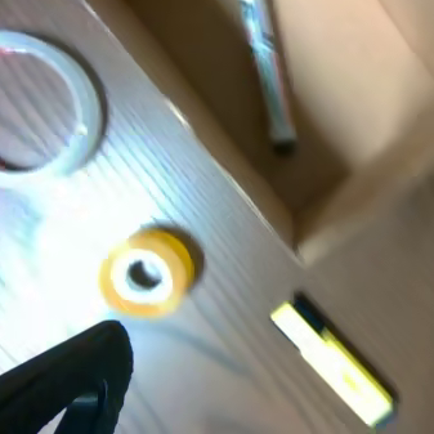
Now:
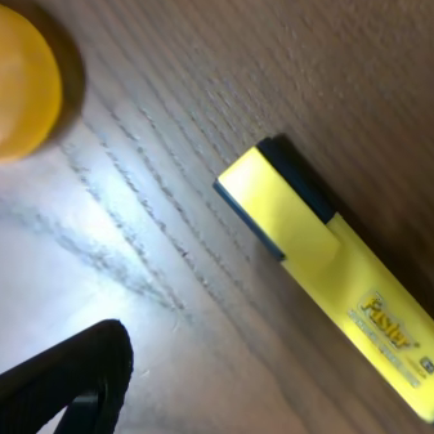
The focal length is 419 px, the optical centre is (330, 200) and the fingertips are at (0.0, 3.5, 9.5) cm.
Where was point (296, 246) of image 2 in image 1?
[306, 345]
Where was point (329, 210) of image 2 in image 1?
[321, 326]
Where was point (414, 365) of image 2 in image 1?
[364, 400]
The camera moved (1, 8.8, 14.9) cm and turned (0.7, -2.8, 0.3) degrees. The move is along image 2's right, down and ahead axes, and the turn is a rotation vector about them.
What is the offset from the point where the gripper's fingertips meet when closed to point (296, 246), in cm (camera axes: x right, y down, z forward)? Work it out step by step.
Match in image 1: (306, 345)
Lens distortion: small
Corrected for the turn = (306, 345) rotated by (-0.7, 2.8, -0.3) degrees = (327, 351)
Shift in y = 351 - 246 = 105 px
Pixels from centre = 351 - 200 = 151 px
Depth = (focal length × move down - pixels from centre × move ahead) / shift = (419 × 8.8 - 151 × 14.9) / 105 = (3687.2 - 2249.9) / 105 = 1437.3 / 105 = 13.7 cm
Right of the camera = (x - centre x) × depth / focal length = (296 - 330) × 13.7 / 419 = -1.1 cm
Down from the camera = (y - centre y) × depth / focal length = (246 - 200) × 13.7 / 419 = 1.5 cm
From the fingertips = (right, down, depth) - fingertips = (-1.1, 1.5, 13.7) - (0.0, 3.5, 9.5) = (-1.1, -2.0, 4.2) cm
Between the fingers? no
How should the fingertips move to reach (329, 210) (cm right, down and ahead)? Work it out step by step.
Match in image 1: (321, 326)
Lens distortion: small
Corrected for the turn = (321, 326) rotated by (-0.7, 2.8, -0.3) degrees = (342, 332)
Shift in y = 332 - 210 = 122 px
Pixels from centre = 332 - 200 = 132 px
Depth = (focal length × move down - pixels from centre × move ahead) / shift = (419 × 8.8 - 132 × 14.9) / 122 = (3687.2 - 1966.8) / 122 = 1720.4 / 122 = 14.1 cm
Right of the camera = (x - centre x) × depth / focal length = (329 - 330) × 14.1 / 419 = 0.0 cm
Down from the camera = (y - centre y) × depth / focal length = (210 - 200) × 14.1 / 419 = 0.3 cm
From the fingertips = (right, down, depth) - fingertips = (0.0, 0.3, 14.1) - (0.0, 3.5, 9.5) = (0.0, -3.2, 4.6) cm
Between the fingers? no
